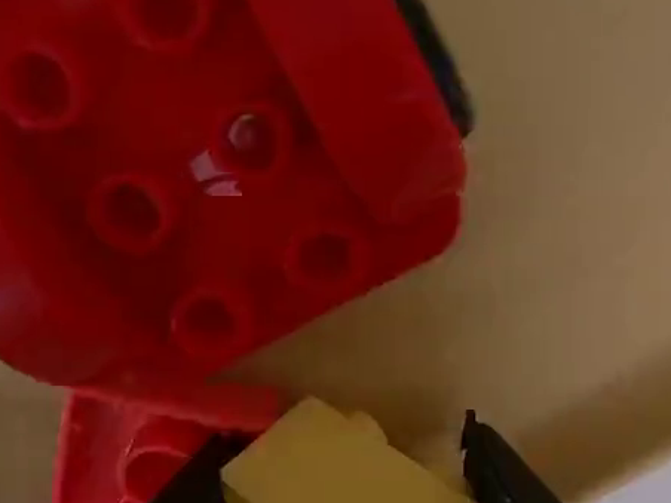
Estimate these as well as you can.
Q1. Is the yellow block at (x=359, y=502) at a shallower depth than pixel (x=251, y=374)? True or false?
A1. True

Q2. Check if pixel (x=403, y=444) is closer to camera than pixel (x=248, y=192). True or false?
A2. False

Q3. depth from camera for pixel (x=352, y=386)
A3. Approximately 10.1 cm

